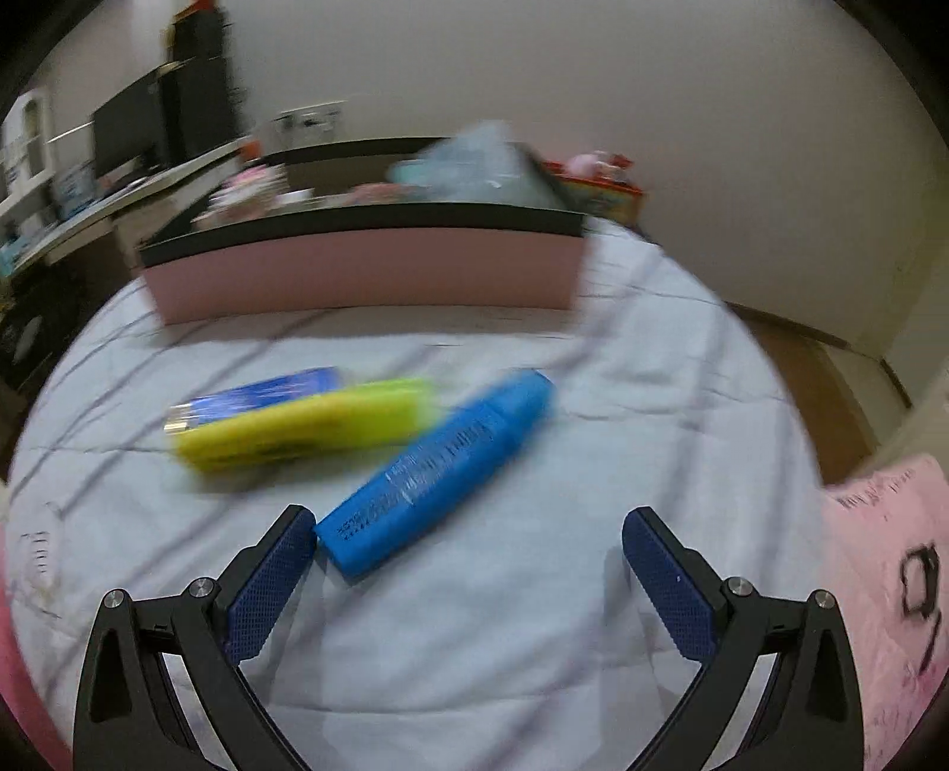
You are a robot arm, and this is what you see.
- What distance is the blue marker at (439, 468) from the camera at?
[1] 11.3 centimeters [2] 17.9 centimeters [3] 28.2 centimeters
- 1
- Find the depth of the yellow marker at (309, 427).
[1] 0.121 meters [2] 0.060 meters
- 1
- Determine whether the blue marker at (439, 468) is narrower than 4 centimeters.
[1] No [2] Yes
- 2
